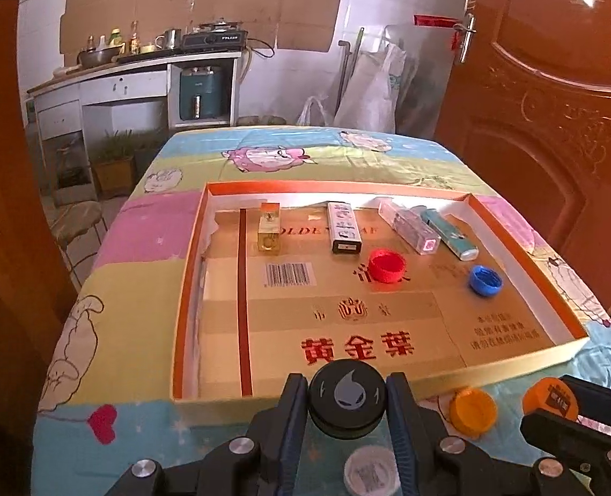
Question: Tell which is farther away: point column 291, row 340 or the dark printed box at column 344, row 227. Return JSON.
Answer: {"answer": "dark printed box at column 344, row 227"}

Question: What's the distance from my viewpoint to the teal tube at column 451, row 234 (centimetres)? Return JSON.
Answer: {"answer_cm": 31.1}

Question: depth of the shallow cardboard tray at column 522, row 357
Report lengths in centimetres. Return JSON.
Answer: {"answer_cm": 16.9}

Question: Along the viewing direction, how far away is the cartoon-print cloth at column 147, row 437 (centimetres)? Return JSON.
Answer: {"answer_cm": 14.6}

Question: Tell me which of the white cap at column 371, row 475 and the black cap at column 346, row 397 is more distant from the lens. Return JSON.
Answer: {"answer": "white cap"}

Question: Give the depth of the red cap at column 387, row 266 relative to the camera. Report lengths in centimetres. Return JSON.
Answer: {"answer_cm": 26.7}

Question: How far back from the lens is the blue cap at column 486, row 280 (centimetres)? Return JSON.
Answer: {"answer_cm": 26.6}

